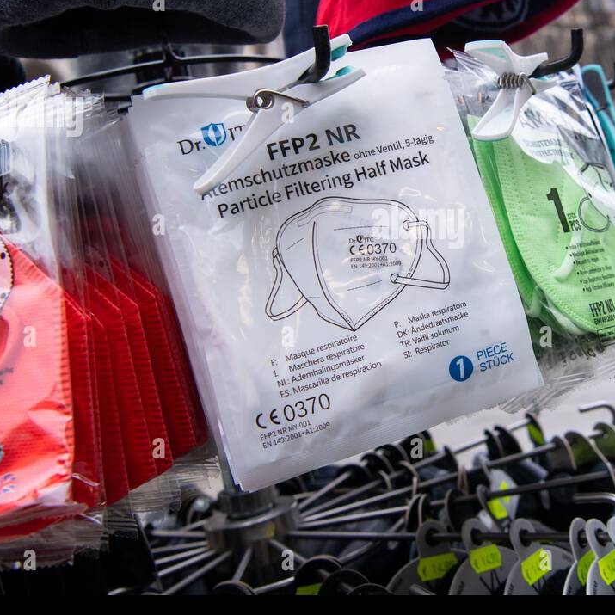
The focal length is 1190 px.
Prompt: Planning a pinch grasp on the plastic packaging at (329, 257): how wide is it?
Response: 140 mm

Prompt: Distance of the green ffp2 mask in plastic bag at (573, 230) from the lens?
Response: 565 mm

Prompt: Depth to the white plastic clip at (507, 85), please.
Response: 568 mm

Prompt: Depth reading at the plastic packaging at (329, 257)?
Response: 519 mm

